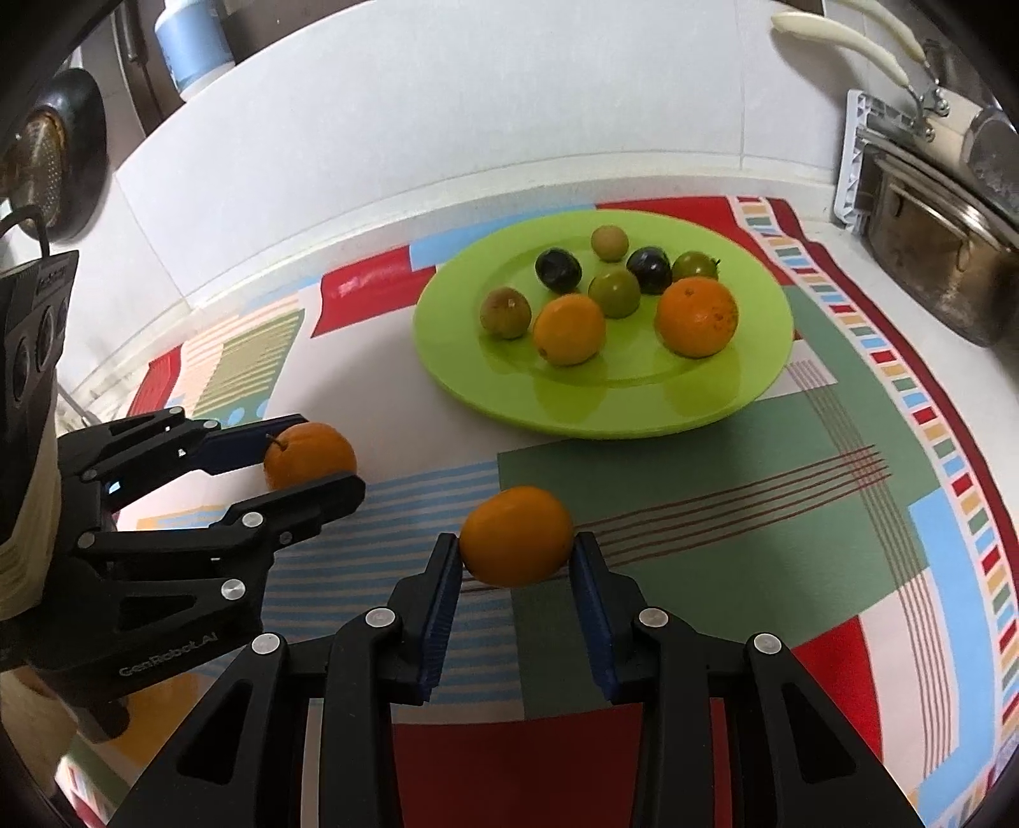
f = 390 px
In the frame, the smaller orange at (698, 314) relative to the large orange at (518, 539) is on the right.
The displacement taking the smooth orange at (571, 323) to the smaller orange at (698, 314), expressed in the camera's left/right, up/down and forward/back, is 6 cm to the right, 0 cm up and 2 cm back.
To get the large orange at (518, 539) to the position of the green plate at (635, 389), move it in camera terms 5 cm to the right, 5 cm up and 7 cm forward.
